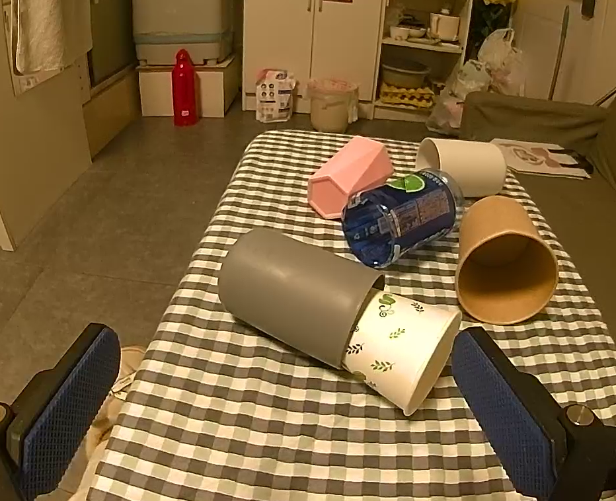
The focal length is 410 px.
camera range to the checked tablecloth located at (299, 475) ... 0.2 meters.
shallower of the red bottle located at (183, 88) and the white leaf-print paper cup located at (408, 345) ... The white leaf-print paper cup.
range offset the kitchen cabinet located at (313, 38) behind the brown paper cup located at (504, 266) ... 1.5 meters.
